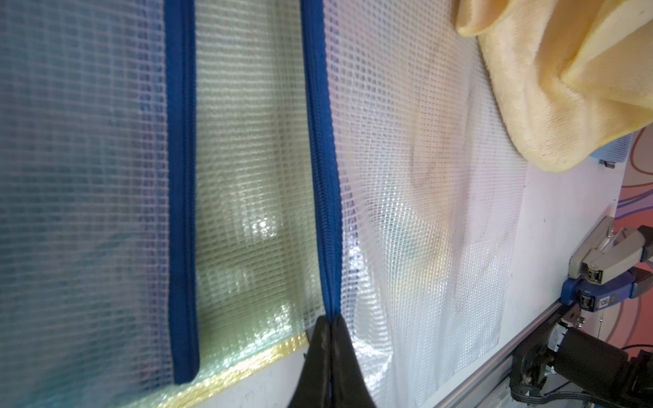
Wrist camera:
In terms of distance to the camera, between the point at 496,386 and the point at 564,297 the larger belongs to the point at 564,297.
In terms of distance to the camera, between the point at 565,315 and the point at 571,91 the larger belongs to the point at 565,315.
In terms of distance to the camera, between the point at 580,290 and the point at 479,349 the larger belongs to the point at 580,290.
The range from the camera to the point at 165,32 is 68mm.
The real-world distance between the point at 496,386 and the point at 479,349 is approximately 91mm.
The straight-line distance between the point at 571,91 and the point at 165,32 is 264mm.
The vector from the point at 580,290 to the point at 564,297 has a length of 20mm.
